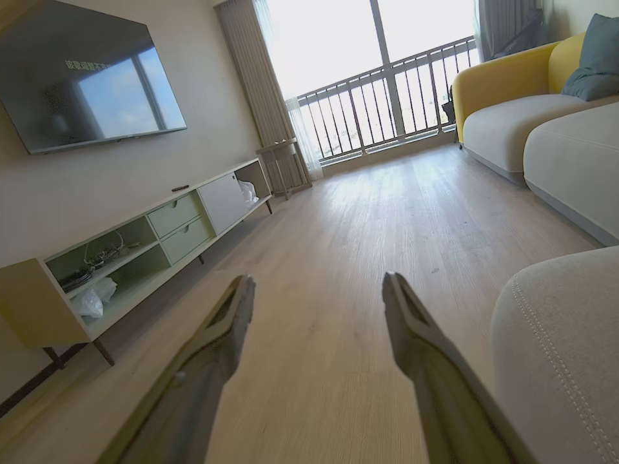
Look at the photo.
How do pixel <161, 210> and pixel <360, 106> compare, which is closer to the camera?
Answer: Pixel <161, 210>
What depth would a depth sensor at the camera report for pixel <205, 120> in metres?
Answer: 2.68 metres
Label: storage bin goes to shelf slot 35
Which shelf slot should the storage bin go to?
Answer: Slot 35.
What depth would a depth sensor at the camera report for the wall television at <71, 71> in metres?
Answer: 1.57 metres
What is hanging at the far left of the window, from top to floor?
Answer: It is a long brownish curtain.
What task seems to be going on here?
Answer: The gripper is open and empty over the floor, perhaps moving through the room, but no clear task can be seen.
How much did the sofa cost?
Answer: The photo can't show what the sofa cost, so I can't tell.
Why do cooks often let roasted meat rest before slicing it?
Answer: Resting helps the meat hold on to its juices when it is cut.
